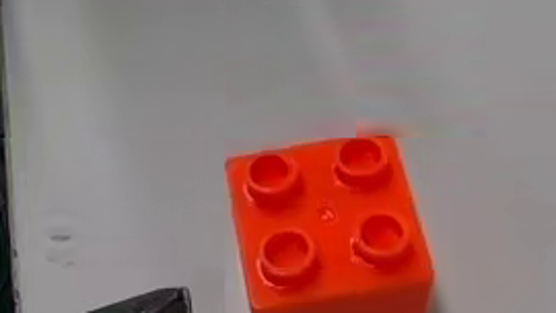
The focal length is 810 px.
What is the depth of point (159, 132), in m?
0.188
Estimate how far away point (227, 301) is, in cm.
16.6
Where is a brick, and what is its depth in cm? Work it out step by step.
Position in the image: (328, 246)
Endpoints: (242, 258), (420, 224)
Span in the image = √((420 - 242)² + (258 - 224)²) = 181 px
True span ≈ 3.0 cm
Depth = focal length · true span / span in the image = 810 · 3.0 / 181 = 13.4 cm
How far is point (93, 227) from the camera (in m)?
0.176
